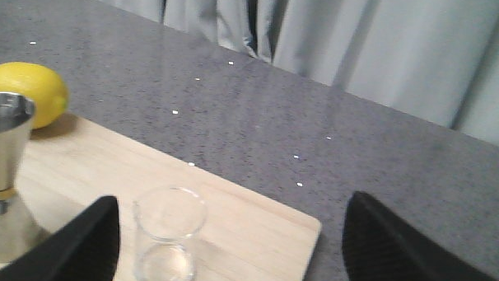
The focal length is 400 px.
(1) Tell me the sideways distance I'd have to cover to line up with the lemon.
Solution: Measured left/right from the fingertips, the lemon sits 18.5 cm left.
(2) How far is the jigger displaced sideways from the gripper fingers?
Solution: To line the gripper up with the jigger, it needs to move 14.8 cm left.
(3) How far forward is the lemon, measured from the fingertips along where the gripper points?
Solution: The approach depth from the fingertips to the lemon is about 26.9 cm.
